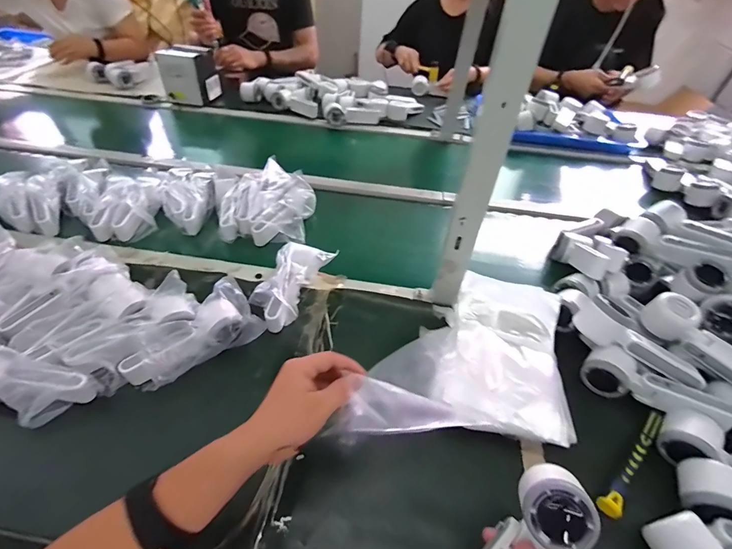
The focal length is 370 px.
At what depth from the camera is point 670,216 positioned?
2.205 feet

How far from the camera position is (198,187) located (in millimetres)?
787

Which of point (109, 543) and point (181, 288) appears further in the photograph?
point (181, 288)

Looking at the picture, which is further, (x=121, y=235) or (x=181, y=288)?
(x=121, y=235)

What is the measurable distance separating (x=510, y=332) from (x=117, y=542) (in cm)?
49.2

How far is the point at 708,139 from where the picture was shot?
1152 millimetres

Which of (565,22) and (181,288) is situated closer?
(181,288)

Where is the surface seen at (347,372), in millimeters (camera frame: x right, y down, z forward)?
(-20, 102, 388)

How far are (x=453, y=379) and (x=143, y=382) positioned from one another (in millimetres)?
421

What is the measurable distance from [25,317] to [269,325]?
1.142 ft

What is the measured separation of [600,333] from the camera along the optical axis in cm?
54.4

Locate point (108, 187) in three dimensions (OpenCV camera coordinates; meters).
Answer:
(-0.519, -0.174, 0.740)

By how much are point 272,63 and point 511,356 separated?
4.593ft

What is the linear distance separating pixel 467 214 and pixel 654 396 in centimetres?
34.7

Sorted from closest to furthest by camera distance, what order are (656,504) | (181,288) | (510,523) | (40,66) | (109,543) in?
(109,543) < (510,523) < (656,504) < (181,288) < (40,66)

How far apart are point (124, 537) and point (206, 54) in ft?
4.201

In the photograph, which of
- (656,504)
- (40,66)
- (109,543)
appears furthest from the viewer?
(40,66)

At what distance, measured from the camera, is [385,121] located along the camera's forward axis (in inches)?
46.95

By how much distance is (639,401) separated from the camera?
0.524 m

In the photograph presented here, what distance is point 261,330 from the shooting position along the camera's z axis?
1.893 ft

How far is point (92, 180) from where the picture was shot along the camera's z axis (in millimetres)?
774

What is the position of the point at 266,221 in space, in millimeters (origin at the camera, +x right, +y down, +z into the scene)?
(-195, -103, 725)

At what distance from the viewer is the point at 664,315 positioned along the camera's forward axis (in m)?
0.543
